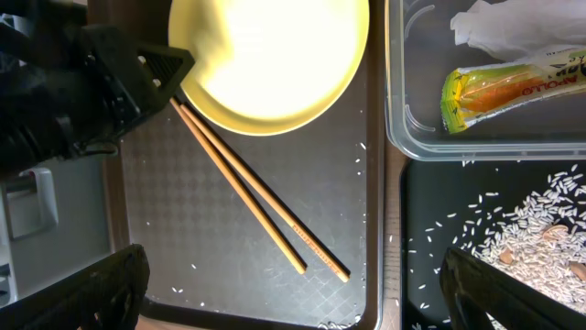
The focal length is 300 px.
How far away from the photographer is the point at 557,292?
23.9 centimetres

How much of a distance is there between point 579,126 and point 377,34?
168 millimetres

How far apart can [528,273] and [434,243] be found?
75 millimetres

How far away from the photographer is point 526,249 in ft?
0.792

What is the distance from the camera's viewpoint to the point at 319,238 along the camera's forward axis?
0.289 meters

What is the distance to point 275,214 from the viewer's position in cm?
29.8

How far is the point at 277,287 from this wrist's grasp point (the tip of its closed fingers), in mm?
232

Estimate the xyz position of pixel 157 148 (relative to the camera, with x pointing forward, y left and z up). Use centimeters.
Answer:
(32.5, 14.6, 1.7)

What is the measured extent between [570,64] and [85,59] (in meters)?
0.325

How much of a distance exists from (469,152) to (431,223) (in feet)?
0.406

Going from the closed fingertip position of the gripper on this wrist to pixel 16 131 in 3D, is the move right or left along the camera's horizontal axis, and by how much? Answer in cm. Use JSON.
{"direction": "left", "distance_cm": 16.2}

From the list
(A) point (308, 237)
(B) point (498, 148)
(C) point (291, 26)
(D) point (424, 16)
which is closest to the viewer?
(B) point (498, 148)

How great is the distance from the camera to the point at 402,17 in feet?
0.783

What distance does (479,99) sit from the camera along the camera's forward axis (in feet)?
0.731

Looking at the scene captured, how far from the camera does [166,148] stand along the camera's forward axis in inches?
12.67

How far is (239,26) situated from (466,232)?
0.904 ft

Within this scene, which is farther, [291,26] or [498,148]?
[291,26]

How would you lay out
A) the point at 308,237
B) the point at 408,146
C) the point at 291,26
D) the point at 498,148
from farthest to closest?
the point at 308,237
the point at 291,26
the point at 498,148
the point at 408,146

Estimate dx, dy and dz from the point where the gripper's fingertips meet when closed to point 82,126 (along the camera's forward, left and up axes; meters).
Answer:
(0.107, 0.142, 0.060)

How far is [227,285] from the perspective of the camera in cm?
32.3

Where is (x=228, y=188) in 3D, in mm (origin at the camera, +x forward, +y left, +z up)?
(308, 64, -26)

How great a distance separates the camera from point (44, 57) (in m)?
0.190

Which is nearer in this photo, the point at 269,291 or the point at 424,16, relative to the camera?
the point at 424,16

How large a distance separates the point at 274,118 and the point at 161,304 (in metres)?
0.261

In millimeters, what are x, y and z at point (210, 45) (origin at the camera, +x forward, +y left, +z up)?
(286, 78, 114)

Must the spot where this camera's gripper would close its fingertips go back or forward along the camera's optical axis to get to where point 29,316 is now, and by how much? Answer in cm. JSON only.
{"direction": "back", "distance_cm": 3.7}

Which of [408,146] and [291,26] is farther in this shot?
[291,26]
